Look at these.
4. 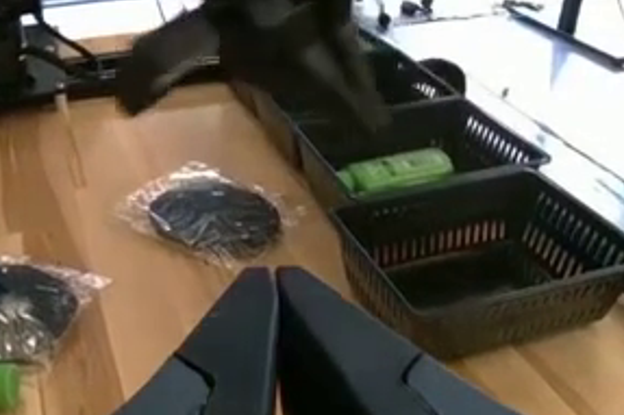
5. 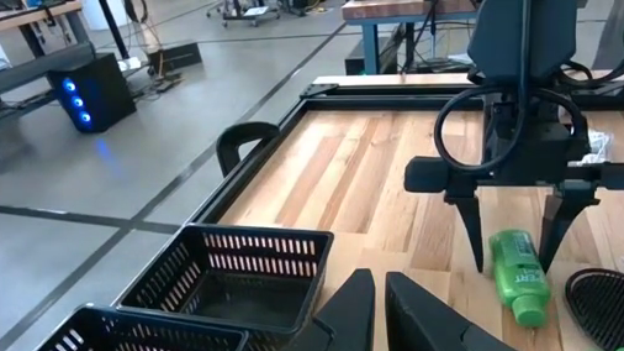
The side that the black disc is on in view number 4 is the left.
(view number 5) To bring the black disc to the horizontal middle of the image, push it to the left.
